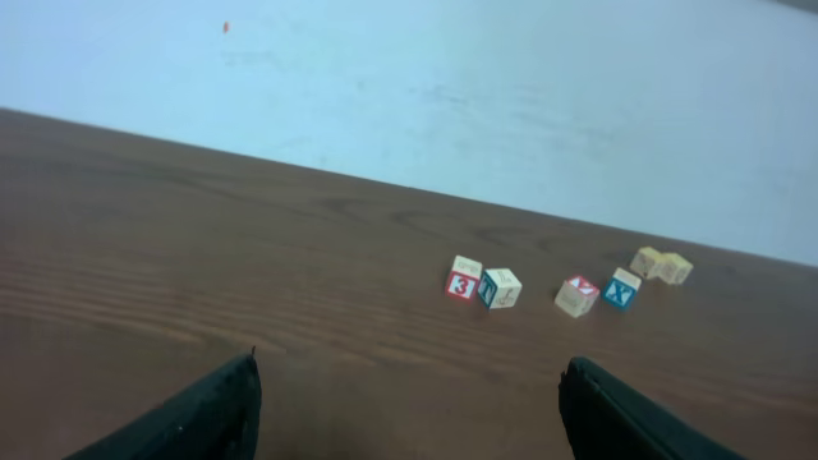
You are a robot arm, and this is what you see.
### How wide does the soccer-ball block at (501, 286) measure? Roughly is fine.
42 mm

